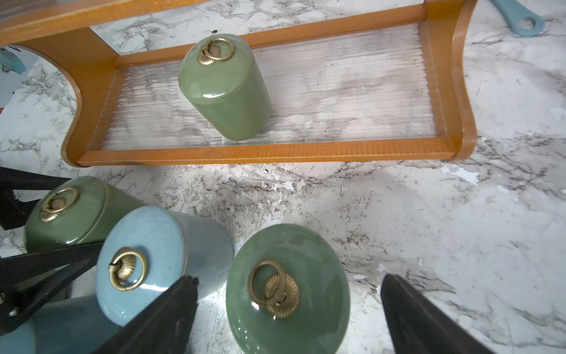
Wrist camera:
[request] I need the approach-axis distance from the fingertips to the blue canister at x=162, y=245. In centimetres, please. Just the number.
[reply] 4.1
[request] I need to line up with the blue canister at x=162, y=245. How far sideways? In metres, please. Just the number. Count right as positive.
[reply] -0.087
